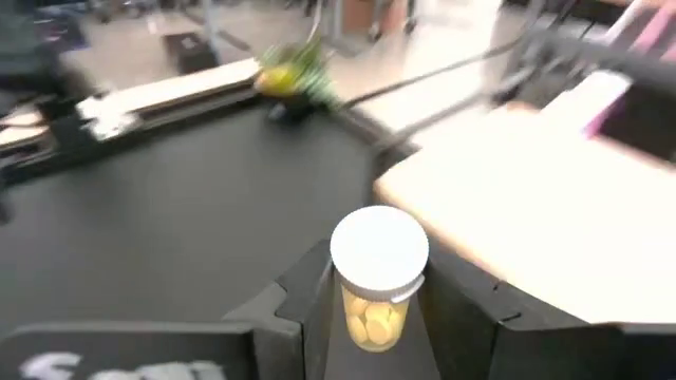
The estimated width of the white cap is 1.0 inches.
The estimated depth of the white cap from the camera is 3.6 inches.
